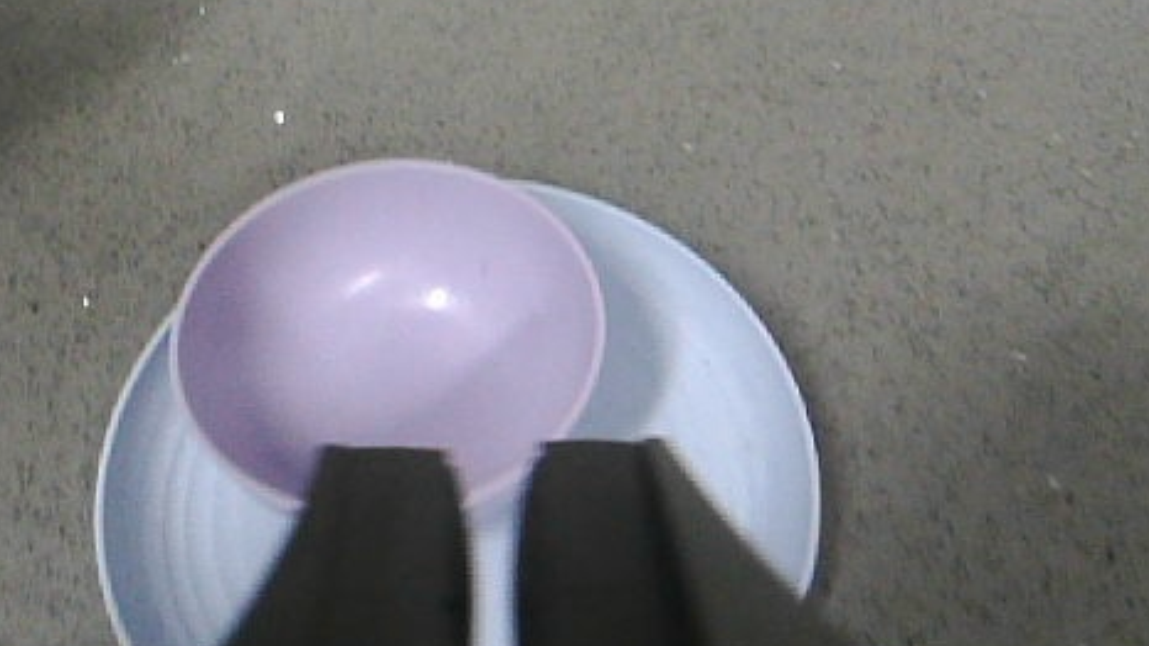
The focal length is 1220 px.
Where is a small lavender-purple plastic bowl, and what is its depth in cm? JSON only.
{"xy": [398, 299], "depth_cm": 42.9}
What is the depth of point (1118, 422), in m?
0.418
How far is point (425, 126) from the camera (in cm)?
50.7
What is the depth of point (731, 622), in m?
0.084
